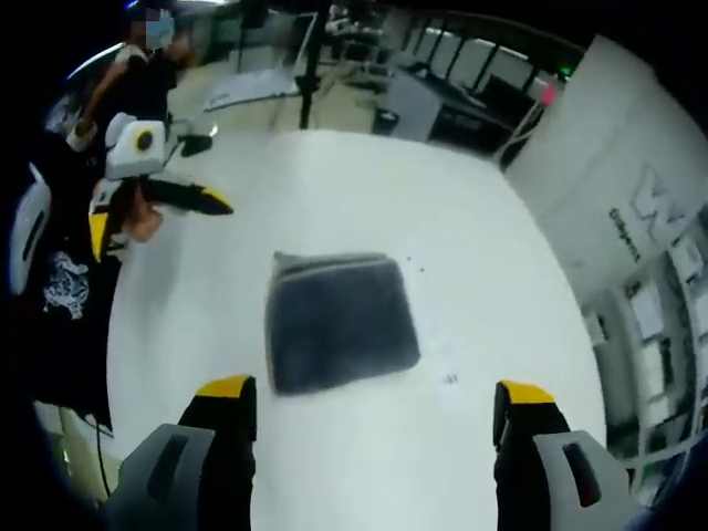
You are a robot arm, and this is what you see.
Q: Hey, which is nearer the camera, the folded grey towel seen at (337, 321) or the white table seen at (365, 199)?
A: The folded grey towel.
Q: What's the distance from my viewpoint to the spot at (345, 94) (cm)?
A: About 277.3 cm.
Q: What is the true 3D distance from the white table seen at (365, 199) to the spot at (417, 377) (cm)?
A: About 36.4 cm.
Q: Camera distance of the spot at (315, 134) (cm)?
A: About 58.5 cm.
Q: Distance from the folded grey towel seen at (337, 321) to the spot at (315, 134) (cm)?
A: About 57.2 cm.
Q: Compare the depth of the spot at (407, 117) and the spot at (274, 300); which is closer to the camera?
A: The spot at (274, 300).
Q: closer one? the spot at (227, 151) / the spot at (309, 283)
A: The spot at (309, 283).
